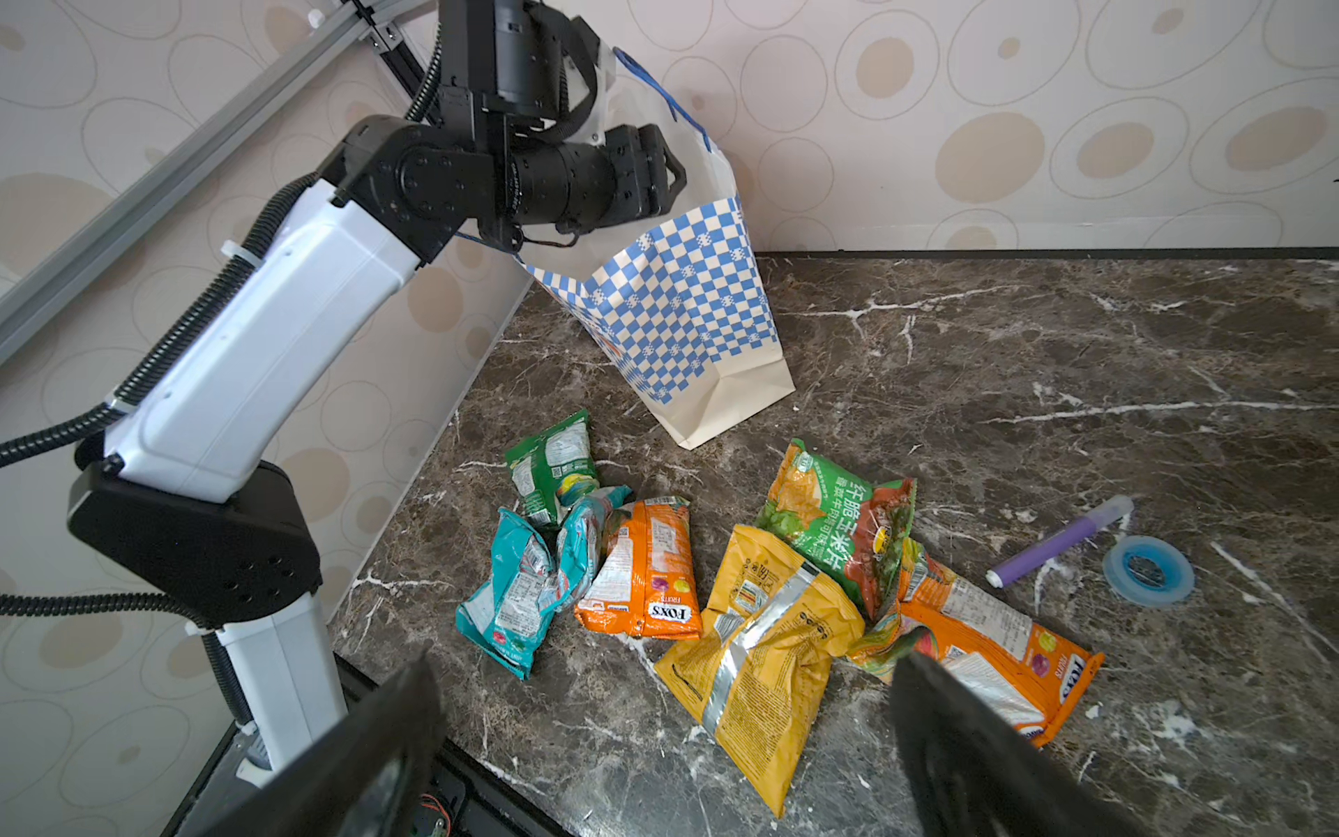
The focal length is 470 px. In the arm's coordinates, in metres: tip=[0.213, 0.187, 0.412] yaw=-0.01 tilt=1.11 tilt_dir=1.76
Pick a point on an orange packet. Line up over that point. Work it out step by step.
Orange packet: at (639, 600)
Where the gripper would land: (836, 748)
Error right in the image ≈ -0.165 m
Error up in the image ≈ 0.115 m
Image right, in the arm's axes = (cos(yaw), sin(yaw)) = (cos(-0.01), sin(-0.01)) = (1.000, -0.010)
Image up, in the arm's axes = (-sin(yaw), cos(yaw)) = (0.010, 1.000)
Move = error right × image right + error up × image up = -0.165 × (1.000, -0.010) + 0.115 × (0.010, 1.000) = (-0.164, 0.117) m
Target = tip + move = (0.213, 0.187) + (-0.164, 0.117) = (0.049, 0.304) m
Distance to move = √((-0.164)² + 0.117²) = 0.201 m
Already lined up (within 0.02 m)? 0.201 ≥ 0.02, so no
